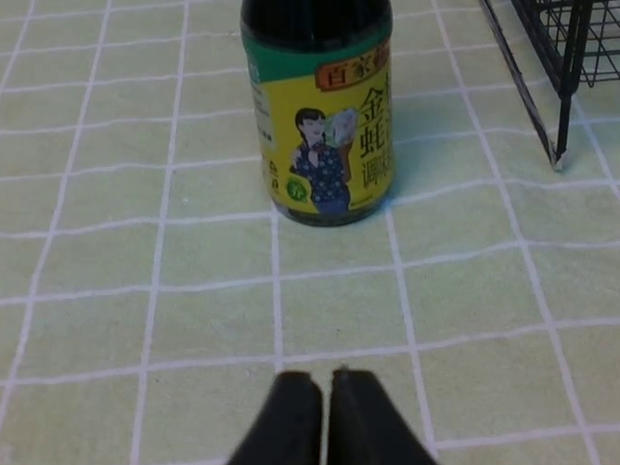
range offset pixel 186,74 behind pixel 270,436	0.351 meters.
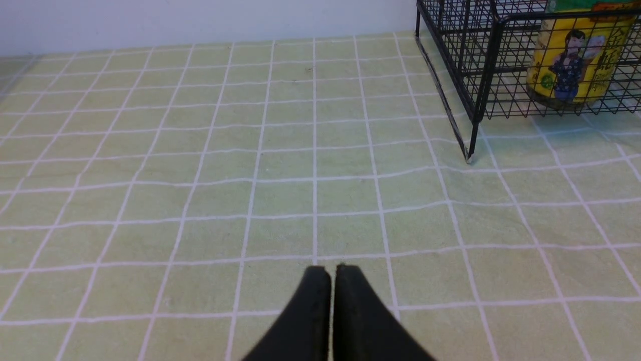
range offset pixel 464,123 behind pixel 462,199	0.070 meters.
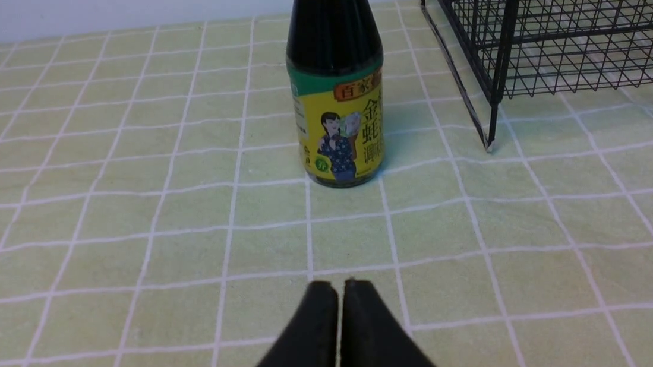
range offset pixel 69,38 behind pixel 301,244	0.231 meters.
